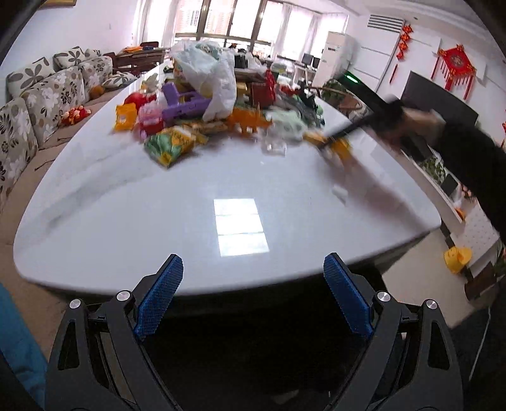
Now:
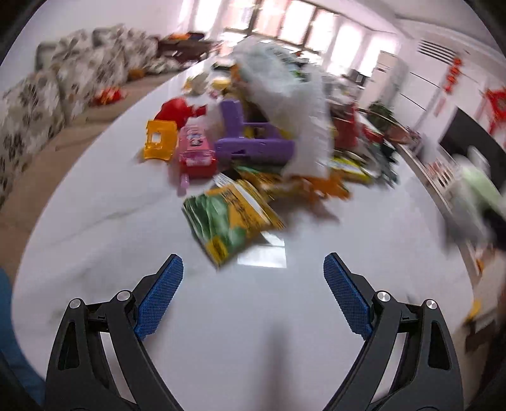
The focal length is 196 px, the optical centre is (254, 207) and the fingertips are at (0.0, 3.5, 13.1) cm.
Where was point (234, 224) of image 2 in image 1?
[174, 144]
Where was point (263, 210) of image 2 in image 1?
[193, 135]
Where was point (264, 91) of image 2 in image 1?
[192, 72]
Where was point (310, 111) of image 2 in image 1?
[218, 75]
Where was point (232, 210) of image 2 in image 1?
[173, 138]
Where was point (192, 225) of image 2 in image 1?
[149, 152]
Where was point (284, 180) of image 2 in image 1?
[205, 120]
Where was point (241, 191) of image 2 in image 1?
[179, 129]
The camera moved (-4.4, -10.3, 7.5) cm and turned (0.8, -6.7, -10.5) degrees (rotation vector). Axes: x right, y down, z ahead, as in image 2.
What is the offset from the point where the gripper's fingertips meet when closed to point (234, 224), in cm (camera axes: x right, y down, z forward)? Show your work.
Match in image 1: (174, 144)
Lens distortion: too large to triangulate
Estimated depth ≈ 15.5 cm
Right of the camera = (x − centre x) × depth ÷ focal length = (234 − 254) × 15.5 ÷ 196 = -1.6 cm
Down from the camera = (y − centre y) × depth ÷ focal length = (224 − 207) × 15.5 ÷ 196 = 1.3 cm
From the fingertips = (right, down, depth) − fingertips = (-1.6, 1.3, 15.5) − (0.0, 3.5, 13.1) = (-1.6, -2.2, 2.4) cm
Between the fingers? no
